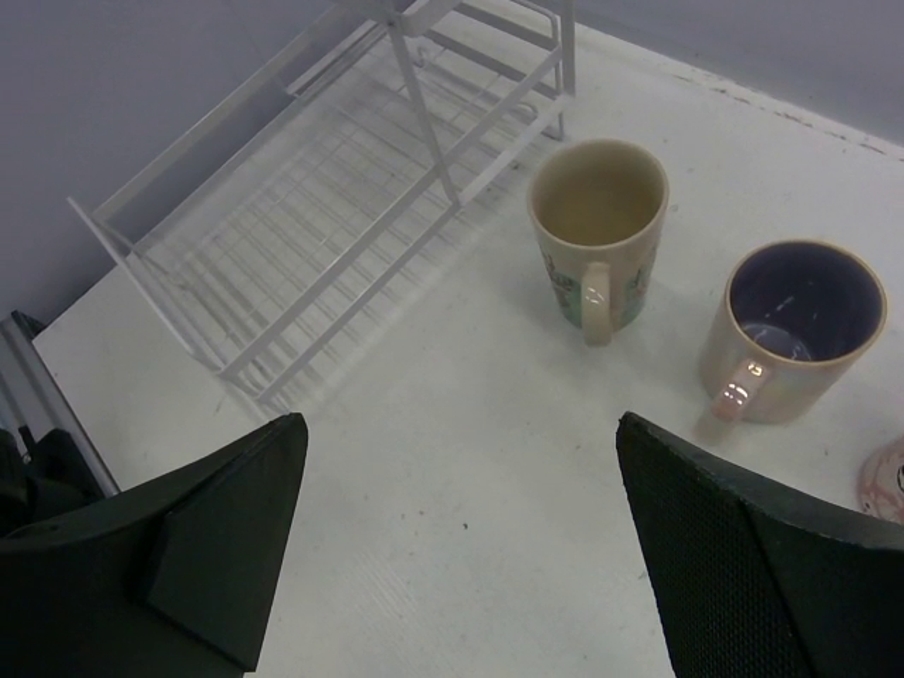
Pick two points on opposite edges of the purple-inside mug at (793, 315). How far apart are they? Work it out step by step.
True span ≈ 12.1 cm
Opposite edges: (710, 402), (852, 255)
Apparent span = √((852 - 710)² + (402 - 255)²) = 204 px
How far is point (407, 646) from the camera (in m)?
0.401
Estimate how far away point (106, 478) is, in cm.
52.1
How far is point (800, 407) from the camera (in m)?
0.376
